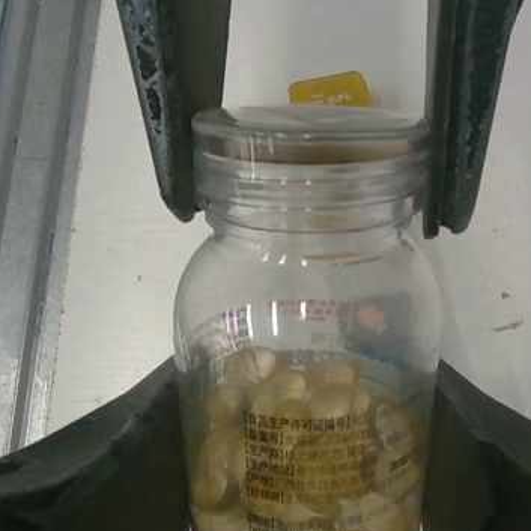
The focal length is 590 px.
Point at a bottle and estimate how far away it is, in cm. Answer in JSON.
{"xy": [309, 309], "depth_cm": 9.5}
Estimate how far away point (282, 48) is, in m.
0.342
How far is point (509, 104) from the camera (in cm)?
32.7
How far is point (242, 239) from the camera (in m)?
0.096
